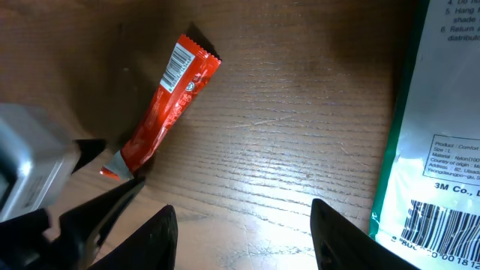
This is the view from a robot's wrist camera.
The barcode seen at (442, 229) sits 11.0 centimeters from the gripper's fingertips.
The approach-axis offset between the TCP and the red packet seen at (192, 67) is 10.3 centimeters.
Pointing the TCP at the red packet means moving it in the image up.
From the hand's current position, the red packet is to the left.
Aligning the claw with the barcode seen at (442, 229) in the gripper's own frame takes 10.5 centimeters right and 2.4 centimeters down.
